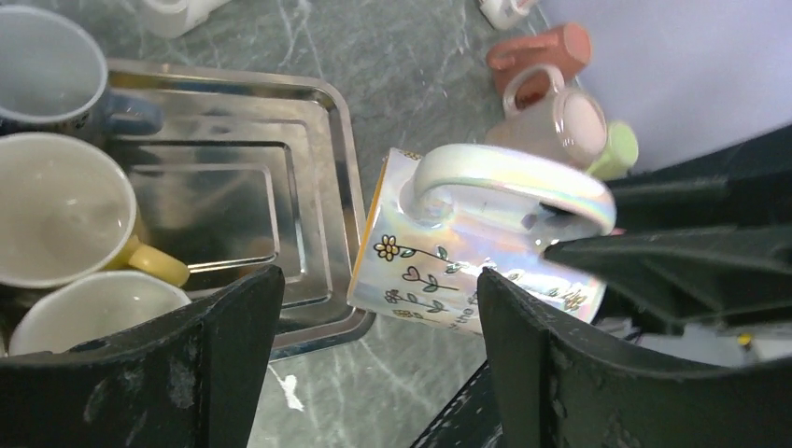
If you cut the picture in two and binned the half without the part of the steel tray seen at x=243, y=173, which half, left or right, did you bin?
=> right
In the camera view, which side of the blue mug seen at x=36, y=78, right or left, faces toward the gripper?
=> right
